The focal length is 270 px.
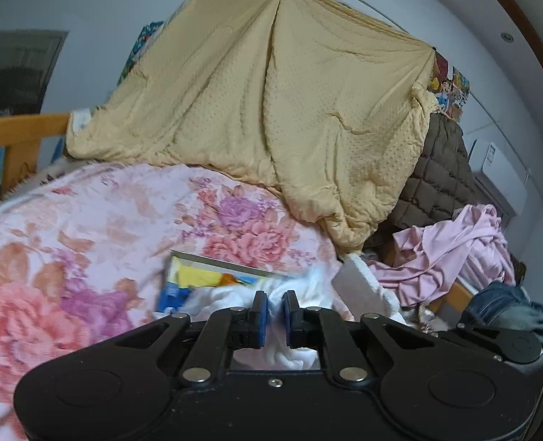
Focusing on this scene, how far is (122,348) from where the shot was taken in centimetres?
6.5

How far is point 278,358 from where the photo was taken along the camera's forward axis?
14.4cm

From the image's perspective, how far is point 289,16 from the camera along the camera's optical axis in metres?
0.975

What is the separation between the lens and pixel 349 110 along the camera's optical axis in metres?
1.053

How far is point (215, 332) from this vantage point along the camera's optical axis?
8.3 cm

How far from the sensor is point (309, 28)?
1.013 m

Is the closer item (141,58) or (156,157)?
(156,157)

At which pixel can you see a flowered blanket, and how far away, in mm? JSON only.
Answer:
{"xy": [94, 230], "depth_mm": 365}

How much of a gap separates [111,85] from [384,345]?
1423mm

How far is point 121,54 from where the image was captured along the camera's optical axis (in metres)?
0.971

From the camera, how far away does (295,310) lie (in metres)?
0.115

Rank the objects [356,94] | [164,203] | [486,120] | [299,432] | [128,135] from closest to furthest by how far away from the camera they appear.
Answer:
[299,432], [164,203], [128,135], [356,94], [486,120]

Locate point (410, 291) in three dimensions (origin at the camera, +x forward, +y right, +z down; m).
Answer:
(0.630, 0.371, 0.185)

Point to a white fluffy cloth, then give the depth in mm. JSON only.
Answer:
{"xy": [277, 349], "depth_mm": 143}

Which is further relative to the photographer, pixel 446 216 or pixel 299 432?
pixel 446 216

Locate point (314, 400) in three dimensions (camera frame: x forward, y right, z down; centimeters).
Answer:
(5.0, 1.0, 4.0)

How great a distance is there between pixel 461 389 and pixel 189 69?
116.2cm

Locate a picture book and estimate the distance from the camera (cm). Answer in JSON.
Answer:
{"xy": [197, 277], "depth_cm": 51.6}

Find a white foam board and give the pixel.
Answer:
[358, 284]

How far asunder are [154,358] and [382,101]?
48.96 inches

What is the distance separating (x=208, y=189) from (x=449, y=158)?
2.820 ft
